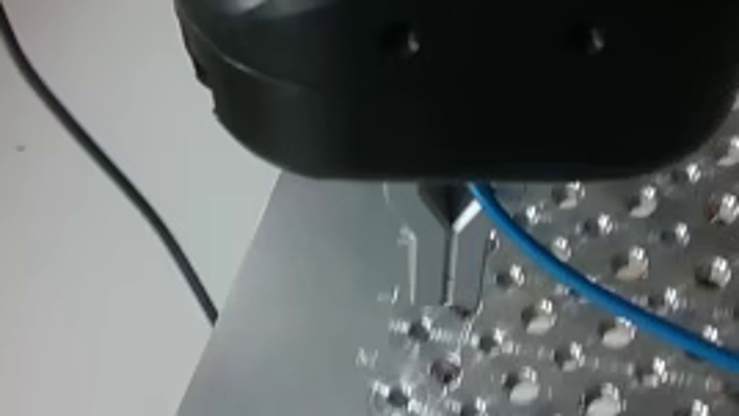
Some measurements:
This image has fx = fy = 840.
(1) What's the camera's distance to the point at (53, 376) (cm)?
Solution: 94 cm
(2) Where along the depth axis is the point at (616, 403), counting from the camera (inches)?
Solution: 8 in
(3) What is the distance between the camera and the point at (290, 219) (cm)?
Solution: 26 cm
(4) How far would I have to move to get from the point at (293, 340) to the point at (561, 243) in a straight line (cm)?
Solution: 8 cm
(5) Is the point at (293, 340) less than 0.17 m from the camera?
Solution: no
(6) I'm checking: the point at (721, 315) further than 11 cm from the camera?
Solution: yes
